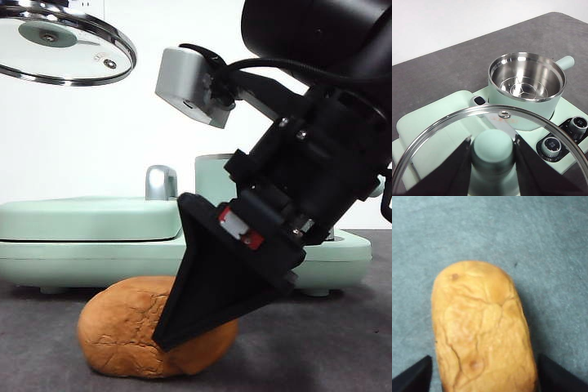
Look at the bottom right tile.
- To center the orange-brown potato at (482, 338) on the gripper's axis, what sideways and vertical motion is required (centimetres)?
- Approximately 0.1cm left and 2.3cm up.
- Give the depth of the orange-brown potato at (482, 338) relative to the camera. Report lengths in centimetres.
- Its depth is about 10.1cm.
